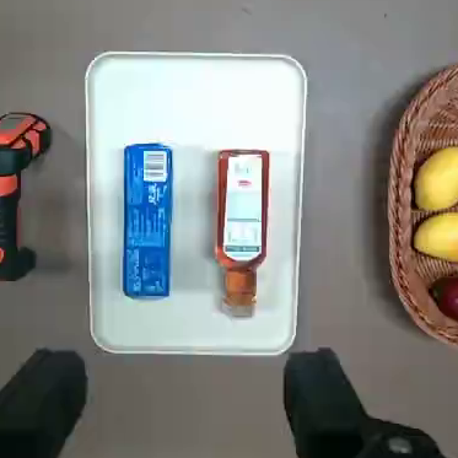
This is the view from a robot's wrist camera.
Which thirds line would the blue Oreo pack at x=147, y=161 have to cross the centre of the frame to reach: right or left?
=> right
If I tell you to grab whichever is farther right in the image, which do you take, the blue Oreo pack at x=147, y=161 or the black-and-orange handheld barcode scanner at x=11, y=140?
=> the blue Oreo pack
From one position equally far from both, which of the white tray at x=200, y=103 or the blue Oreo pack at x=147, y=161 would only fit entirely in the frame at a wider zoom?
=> the white tray
